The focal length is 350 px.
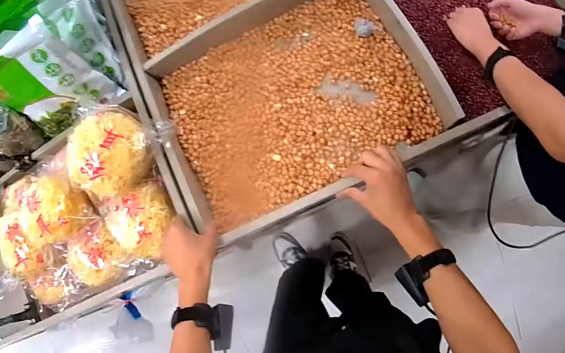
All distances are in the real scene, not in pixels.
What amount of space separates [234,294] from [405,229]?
1.111 meters

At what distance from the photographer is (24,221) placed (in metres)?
0.558

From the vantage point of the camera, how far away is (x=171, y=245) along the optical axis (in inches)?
20.47

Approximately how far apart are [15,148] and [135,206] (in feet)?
1.276

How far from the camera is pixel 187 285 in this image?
19.00 inches

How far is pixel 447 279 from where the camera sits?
409mm

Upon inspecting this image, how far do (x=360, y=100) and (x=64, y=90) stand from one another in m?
0.566

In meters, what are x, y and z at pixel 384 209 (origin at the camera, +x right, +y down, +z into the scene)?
(0.148, 0.044, 0.494)

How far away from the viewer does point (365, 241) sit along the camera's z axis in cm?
152.5

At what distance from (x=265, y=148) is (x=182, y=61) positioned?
26.5 centimetres

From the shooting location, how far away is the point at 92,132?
0.526 metres

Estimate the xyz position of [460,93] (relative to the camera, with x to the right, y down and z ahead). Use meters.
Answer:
(0.357, -0.176, 0.631)

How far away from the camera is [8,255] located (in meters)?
0.547

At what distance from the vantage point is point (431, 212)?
1.373m

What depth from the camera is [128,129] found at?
543mm

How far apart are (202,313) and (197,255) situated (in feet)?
0.318

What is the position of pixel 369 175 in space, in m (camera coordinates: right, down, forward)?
(0.130, -0.003, 0.518)
